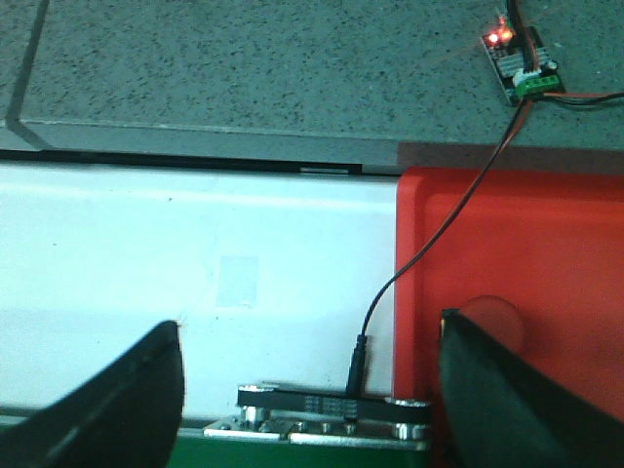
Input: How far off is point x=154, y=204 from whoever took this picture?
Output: 394 millimetres from the camera.
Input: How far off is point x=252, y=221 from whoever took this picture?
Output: 384 millimetres from the camera.
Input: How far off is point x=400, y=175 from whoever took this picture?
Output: 390 millimetres from the camera.
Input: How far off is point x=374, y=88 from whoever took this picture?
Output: 302 millimetres from the camera.
